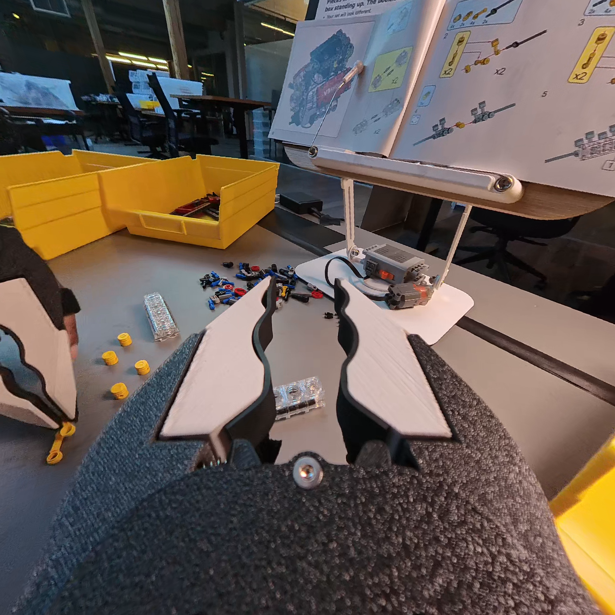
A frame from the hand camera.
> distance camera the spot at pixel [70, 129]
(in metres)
1.926
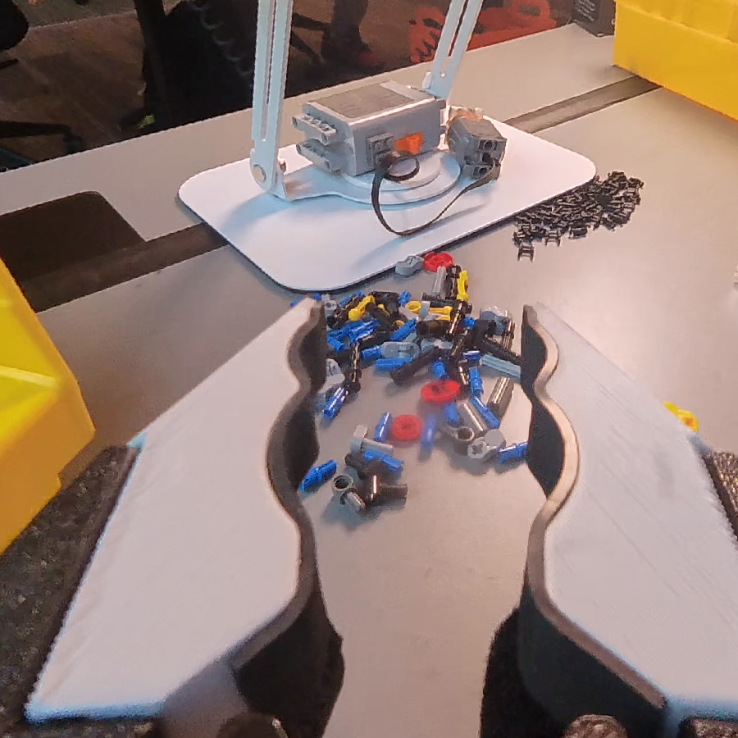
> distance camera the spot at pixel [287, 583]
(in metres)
0.075
